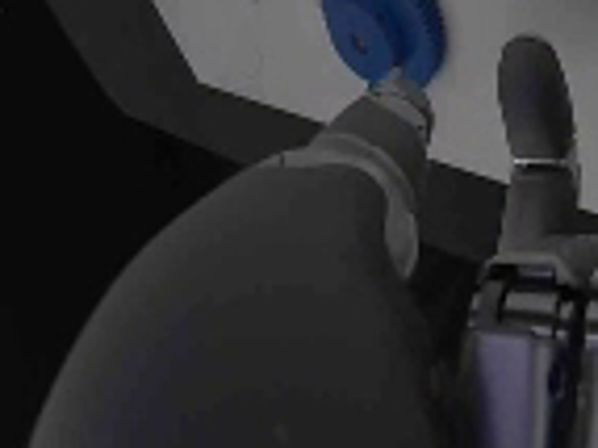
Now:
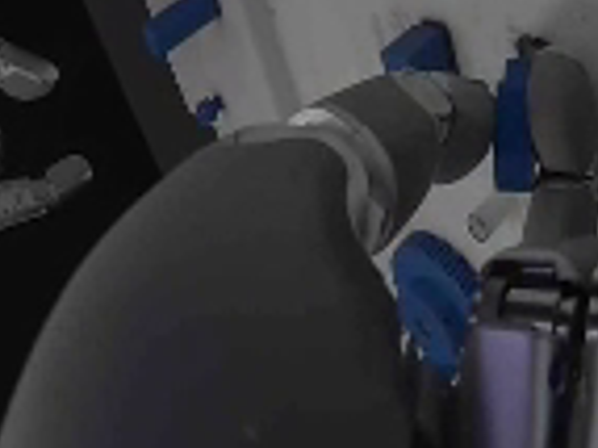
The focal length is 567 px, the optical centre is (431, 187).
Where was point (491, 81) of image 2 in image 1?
out of view
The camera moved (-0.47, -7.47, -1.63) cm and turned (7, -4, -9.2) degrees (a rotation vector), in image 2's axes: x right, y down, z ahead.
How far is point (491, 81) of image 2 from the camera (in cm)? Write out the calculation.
Match in image 1: out of view, so can't triangulate
Estimated depth: about 16.1 cm
